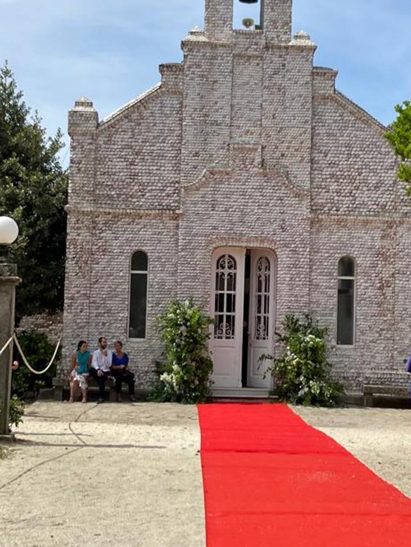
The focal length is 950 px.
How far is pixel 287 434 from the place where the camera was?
14369 mm

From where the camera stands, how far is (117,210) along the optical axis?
2037 centimetres

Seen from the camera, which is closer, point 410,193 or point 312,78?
point 410,193

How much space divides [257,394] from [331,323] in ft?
7.10

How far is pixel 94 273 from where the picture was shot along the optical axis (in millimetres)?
20345

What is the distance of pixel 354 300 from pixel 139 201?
16.6 feet

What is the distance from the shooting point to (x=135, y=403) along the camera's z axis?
1932cm

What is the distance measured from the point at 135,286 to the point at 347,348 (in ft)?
15.5

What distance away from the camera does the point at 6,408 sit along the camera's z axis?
13.3 meters

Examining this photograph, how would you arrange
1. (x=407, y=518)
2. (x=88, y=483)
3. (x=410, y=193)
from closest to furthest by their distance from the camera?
1. (x=407, y=518)
2. (x=88, y=483)
3. (x=410, y=193)

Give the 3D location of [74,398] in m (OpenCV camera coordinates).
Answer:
(-2.63, 2.50, 19.48)

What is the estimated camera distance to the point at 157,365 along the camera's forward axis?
2015 centimetres

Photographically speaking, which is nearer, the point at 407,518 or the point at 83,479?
the point at 407,518

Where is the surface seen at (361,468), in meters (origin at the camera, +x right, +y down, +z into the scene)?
(1.87, 2.34, 11.40)

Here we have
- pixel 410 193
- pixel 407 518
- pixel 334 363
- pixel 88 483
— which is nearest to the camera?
pixel 407 518

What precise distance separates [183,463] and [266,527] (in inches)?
144

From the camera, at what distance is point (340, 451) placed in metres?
12.8

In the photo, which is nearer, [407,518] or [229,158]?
[407,518]

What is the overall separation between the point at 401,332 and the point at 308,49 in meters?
6.42

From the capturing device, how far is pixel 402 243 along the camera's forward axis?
20.4 metres

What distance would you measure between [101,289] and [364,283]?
5.60 meters

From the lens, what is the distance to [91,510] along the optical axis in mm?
8907

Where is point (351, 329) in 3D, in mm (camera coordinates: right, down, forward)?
(3135, 1207, 20473)
